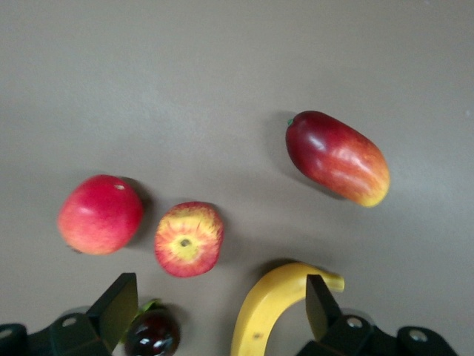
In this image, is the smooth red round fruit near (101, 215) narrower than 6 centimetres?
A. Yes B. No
B. No
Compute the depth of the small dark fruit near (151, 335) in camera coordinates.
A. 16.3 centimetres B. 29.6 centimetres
B. 29.6 centimetres
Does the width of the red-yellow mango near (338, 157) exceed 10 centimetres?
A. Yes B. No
B. No
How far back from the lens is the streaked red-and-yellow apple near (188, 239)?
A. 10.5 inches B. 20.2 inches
A. 10.5 inches
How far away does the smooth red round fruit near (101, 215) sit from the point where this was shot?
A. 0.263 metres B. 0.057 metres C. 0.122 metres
A. 0.263 metres
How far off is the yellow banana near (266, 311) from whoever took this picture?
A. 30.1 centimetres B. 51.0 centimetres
A. 30.1 centimetres
